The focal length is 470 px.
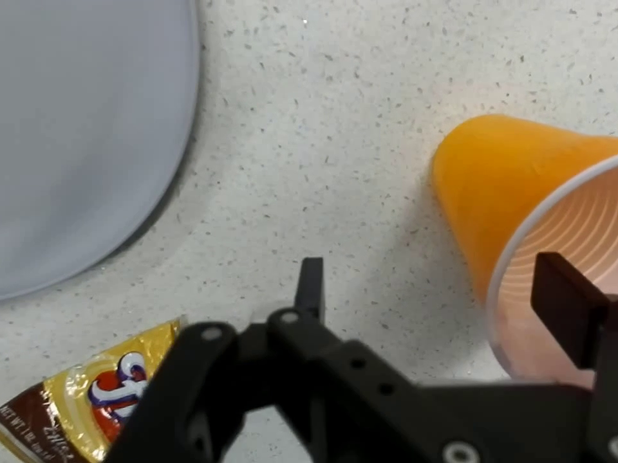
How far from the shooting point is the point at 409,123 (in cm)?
23.3

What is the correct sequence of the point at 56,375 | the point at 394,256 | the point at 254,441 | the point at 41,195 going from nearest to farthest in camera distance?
the point at 41,195, the point at 394,256, the point at 56,375, the point at 254,441

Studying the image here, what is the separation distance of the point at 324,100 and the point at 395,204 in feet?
0.224

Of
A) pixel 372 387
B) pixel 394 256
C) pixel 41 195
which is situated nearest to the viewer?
pixel 372 387

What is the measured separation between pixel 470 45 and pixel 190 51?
0.421 ft

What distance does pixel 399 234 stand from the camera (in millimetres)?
261

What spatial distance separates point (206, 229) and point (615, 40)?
22.7 centimetres

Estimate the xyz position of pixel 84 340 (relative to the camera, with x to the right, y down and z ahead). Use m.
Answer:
(-0.128, 0.063, 0.281)

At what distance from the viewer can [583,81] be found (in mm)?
227

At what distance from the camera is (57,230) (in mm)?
242

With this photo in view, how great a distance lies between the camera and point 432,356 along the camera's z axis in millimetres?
302

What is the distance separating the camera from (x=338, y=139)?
235mm

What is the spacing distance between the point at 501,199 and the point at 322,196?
4.58 inches

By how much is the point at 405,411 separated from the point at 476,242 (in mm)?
89

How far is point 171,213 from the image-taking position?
0.249m

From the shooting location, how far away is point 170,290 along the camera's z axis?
26.9cm

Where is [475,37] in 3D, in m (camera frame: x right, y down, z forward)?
(0.079, -0.092, 0.216)

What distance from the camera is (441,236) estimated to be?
26.3cm

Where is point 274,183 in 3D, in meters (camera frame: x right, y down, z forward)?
(-0.017, -0.025, 0.244)

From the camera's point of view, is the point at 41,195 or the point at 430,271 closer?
the point at 41,195

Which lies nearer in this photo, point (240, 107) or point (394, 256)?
point (240, 107)

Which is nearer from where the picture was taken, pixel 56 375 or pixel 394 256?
pixel 394 256

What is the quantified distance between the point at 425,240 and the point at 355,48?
0.365 feet
